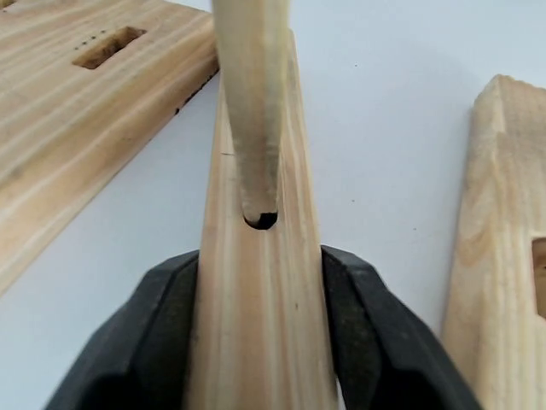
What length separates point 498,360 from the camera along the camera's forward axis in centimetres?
7.5

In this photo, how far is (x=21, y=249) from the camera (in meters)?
0.10

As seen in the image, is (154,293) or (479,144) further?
(479,144)

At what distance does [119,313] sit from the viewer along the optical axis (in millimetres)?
63

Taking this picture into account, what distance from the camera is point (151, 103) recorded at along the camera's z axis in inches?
5.37

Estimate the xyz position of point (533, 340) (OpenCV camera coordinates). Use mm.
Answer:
(81, 34, 77)

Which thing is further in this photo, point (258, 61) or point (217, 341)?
point (217, 341)

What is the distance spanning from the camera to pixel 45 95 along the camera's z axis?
115 mm

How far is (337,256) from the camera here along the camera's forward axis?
8.0cm

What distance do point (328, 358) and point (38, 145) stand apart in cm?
12.8

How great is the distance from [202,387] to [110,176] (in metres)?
0.11

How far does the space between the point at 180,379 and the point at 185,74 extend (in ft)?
0.51

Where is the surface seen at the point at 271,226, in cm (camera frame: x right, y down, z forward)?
(0.1, 0.0, 9.1)

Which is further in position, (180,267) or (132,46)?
(132,46)

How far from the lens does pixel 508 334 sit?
79 mm

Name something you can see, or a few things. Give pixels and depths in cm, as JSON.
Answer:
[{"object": "thin crossbar", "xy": [248, 85], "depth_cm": 5.3}, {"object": "slanted leg", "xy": [257, 283], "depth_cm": 8.2}]

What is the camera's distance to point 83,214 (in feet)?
0.39

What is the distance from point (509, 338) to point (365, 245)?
0.180 feet
